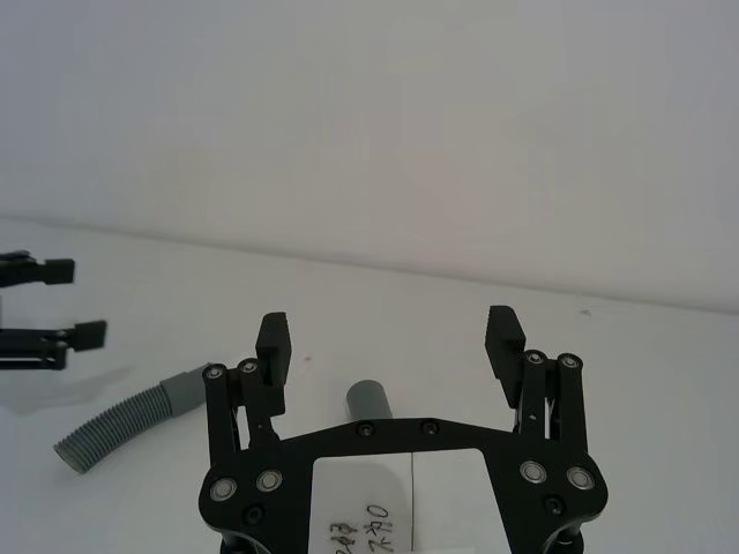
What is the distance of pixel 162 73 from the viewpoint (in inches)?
15.82

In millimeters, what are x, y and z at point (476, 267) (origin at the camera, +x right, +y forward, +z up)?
(105, 457, 10)

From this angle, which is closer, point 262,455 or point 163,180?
point 262,455

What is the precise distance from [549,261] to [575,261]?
24mm

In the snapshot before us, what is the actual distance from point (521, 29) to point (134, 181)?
39.5cm

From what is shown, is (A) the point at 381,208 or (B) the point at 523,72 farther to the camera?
(A) the point at 381,208

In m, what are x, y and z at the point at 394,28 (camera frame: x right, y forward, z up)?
(0.017, 0.346, 0.191)

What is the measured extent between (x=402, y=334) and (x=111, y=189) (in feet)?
1.149

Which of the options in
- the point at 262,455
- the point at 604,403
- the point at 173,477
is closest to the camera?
the point at 262,455

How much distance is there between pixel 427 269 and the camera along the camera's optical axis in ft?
1.542

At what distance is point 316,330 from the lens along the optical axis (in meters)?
0.388

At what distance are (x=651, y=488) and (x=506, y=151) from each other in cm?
26.9

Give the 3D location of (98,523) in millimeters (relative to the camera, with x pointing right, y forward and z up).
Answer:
(-150, 247, -136)

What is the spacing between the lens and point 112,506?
0.255 metres

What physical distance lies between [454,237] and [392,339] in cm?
12.6

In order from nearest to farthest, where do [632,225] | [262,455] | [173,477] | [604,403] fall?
[262,455], [173,477], [604,403], [632,225]

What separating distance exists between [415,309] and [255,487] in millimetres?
322

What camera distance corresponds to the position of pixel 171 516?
253 millimetres

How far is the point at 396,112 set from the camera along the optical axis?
0.384m

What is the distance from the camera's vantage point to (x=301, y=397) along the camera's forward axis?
327 millimetres

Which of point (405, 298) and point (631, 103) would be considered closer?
point (631, 103)

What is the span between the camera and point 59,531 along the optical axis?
24.3cm

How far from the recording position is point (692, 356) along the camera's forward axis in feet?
1.248
